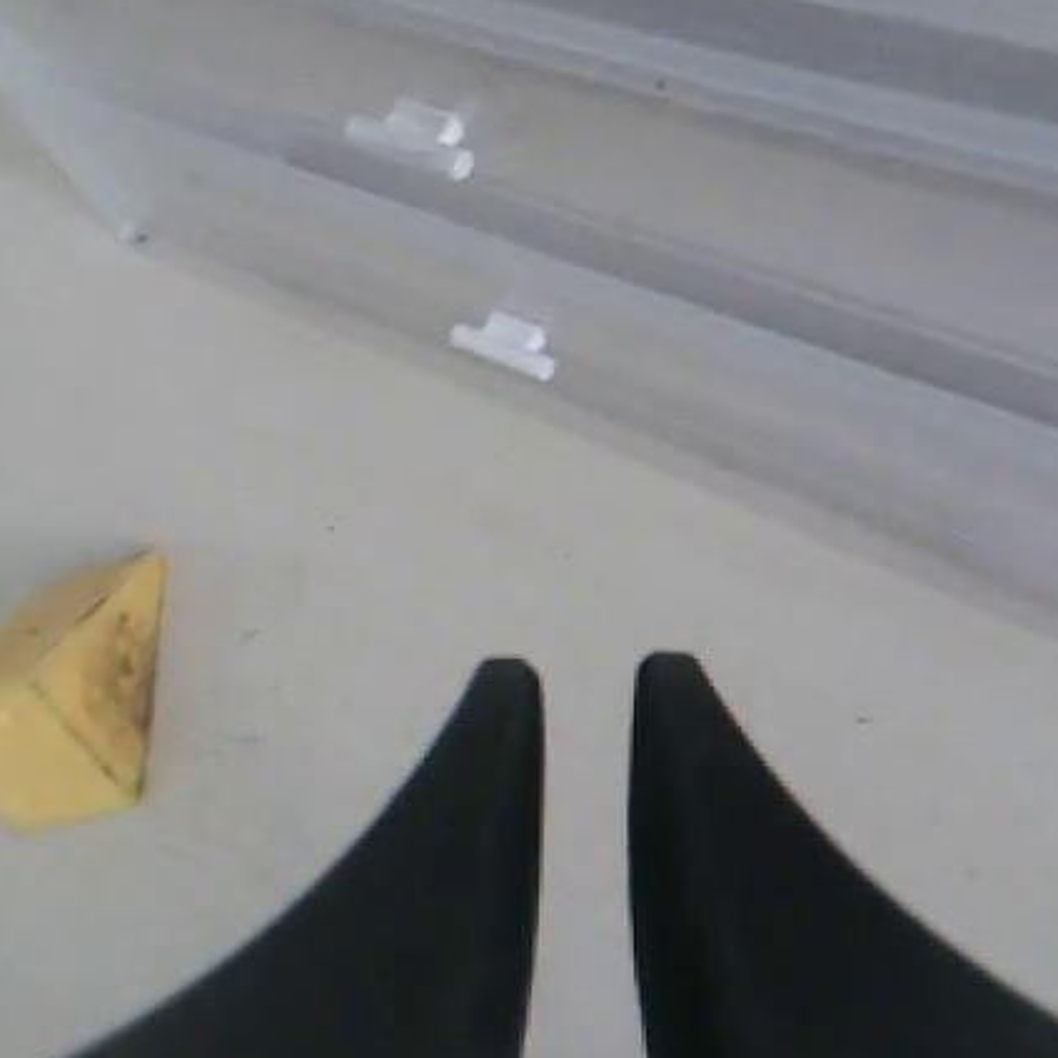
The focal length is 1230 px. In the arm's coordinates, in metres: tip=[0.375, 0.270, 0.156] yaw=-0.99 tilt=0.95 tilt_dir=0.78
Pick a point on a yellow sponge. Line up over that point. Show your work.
Yellow sponge: pixel (41, 722)
Where the gripper would land: (776, 980)
Offset right in the image ≈ -0.157 m
Offset up in the image ≈ 0.051 m
Image right, in the arm's axes = (cos(yaw), sin(yaw)) = (cos(-0.99), sin(-0.99)) = (0.549, -0.836)
Image up, in the arm's axes = (-sin(yaw), cos(yaw)) = (0.836, 0.549)
Move = offset right × image right + offset up × image up = -0.157 × (0.549, -0.836) + 0.051 × (0.836, 0.549) = (-0.044, 0.159) m
Goal = tip + move = (0.375, 0.270) + (-0.044, 0.159) = (0.331, 0.429) m
Distance to move = √((-0.044)² + 0.159²) = 0.165 m
Lined up already (within 0.02 m)? 0.165 ≥ 0.02, so no
